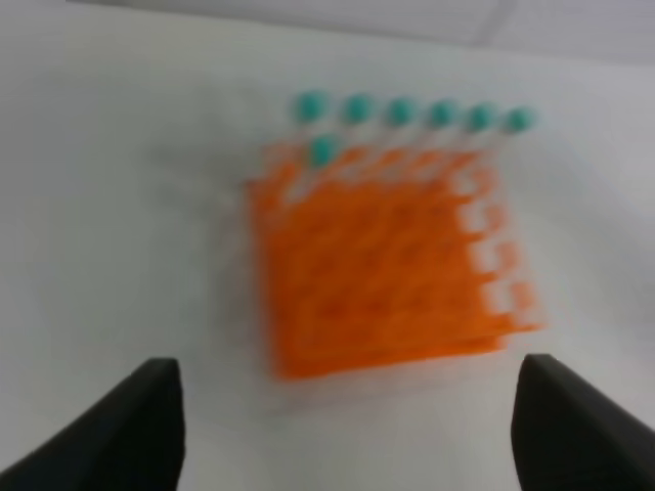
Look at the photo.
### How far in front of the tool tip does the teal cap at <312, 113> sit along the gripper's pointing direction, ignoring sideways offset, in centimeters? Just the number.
37.1

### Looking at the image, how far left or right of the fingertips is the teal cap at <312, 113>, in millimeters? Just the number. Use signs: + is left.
17

